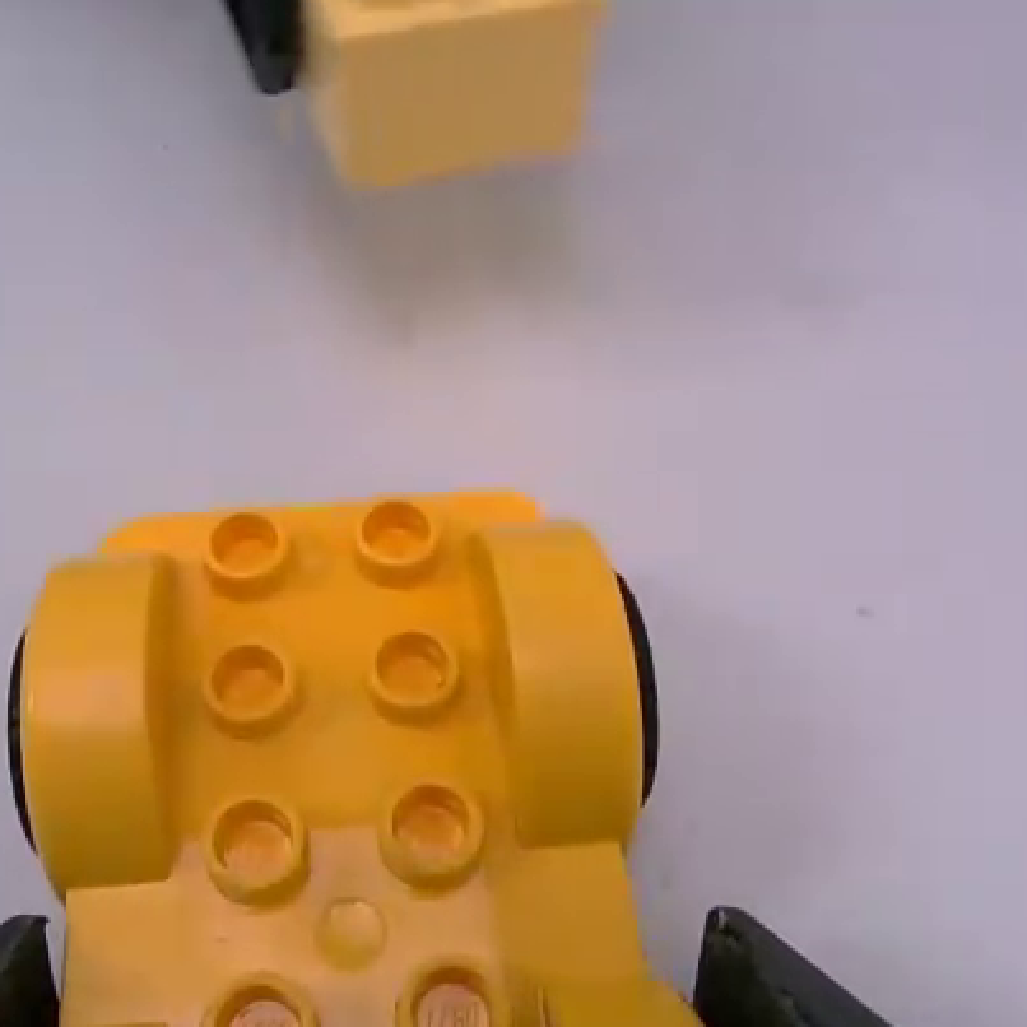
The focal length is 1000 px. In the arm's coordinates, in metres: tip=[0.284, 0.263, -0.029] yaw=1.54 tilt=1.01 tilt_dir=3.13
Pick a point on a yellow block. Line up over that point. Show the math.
Yellow block: at (431, 77)
Where the gripper would land: (382, 972)
Offset right in the picture ≈ 0.007 m
Offset up in the picture ≈ 0.092 m
Picture right, in the arm's axes = (cos(yaw), sin(yaw)) = (cos(1.54), sin(1.54)) = (0.031, 1.000)
Picture up, in the arm's axes = (-sin(yaw), cos(yaw)) = (-1.000, 0.031)
Move = offset right × picture right + offset up × picture up = 0.007 × (0.031, 1.000) + 0.092 × (-1.000, 0.031) = (-0.092, 0.010) m
Target = tip + move = (0.284, 0.263) + (-0.092, 0.010) = (0.192, 0.273) m
Length of the move = √((-0.092)² + 0.010²) = 0.093 m
Lined up already (within 0.02 m)? 0.093 ≥ 0.02, so no
